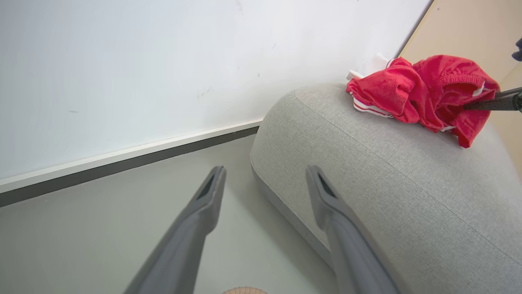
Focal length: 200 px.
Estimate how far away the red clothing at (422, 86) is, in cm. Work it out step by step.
Physical span ~ 12.1 cm
Endpoints: (408, 123), (436, 55)
Apparent span = sqrt((436 - 408)**2 + (123 - 55)**2) = 74 px
Distance = focal length * physical span / apparent span = 200 * 12.1 / 74 = 32.7 cm
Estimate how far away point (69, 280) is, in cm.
33.7
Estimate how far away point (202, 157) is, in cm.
66.9
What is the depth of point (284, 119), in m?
0.431
